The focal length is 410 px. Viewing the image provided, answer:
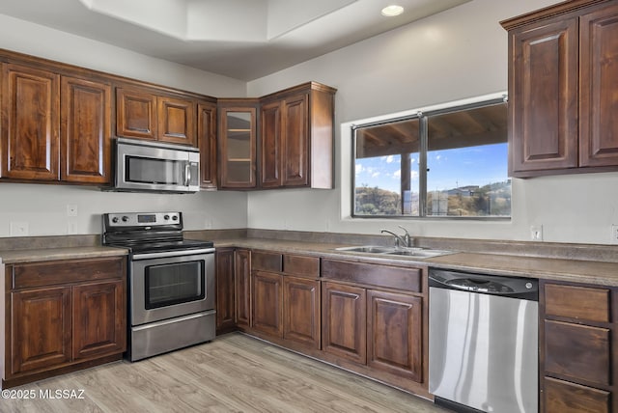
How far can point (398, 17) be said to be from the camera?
3.23 metres

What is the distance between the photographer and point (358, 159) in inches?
154

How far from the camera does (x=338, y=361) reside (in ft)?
10.1

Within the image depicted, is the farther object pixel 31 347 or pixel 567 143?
pixel 31 347

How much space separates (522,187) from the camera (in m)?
2.71

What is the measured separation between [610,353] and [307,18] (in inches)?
116

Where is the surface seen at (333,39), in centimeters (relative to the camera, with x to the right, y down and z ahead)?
(22, -148, 364)

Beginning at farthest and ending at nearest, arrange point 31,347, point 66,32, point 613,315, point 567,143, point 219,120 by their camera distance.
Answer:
point 219,120 → point 66,32 → point 31,347 → point 567,143 → point 613,315

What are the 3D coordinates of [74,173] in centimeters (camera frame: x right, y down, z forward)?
(-186, -26, 328)

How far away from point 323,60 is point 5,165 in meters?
2.80

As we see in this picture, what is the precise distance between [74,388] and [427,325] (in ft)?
7.81

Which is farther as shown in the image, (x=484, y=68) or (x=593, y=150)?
(x=484, y=68)

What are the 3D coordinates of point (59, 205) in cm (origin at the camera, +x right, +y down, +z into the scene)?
(-211, -1, 349)

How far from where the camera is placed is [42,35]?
341 cm

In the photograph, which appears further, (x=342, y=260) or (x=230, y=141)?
(x=230, y=141)

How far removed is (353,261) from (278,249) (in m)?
0.80

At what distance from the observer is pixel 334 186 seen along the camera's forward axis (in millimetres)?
3928

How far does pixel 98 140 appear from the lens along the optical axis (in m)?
3.40

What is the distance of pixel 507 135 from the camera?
8.86 feet

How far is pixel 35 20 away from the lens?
3.33 m

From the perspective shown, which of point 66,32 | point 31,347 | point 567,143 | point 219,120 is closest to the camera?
point 567,143

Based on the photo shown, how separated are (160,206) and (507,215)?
10.3 ft

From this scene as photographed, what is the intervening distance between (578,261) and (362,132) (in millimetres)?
2066
